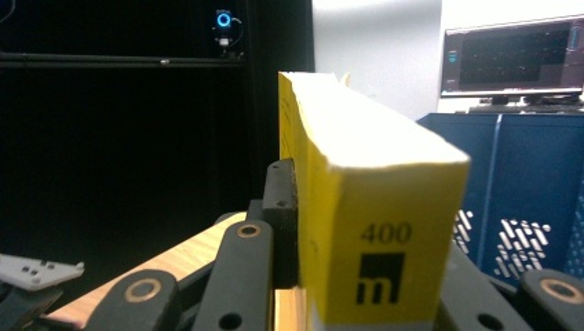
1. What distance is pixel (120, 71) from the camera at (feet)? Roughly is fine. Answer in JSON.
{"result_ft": 4}
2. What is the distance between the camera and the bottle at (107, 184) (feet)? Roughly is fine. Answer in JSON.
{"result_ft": null}
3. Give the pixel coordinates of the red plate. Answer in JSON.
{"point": null}
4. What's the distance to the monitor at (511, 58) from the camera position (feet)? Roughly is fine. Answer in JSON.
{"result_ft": 5}
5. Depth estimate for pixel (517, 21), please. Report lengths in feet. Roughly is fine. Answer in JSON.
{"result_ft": 5}
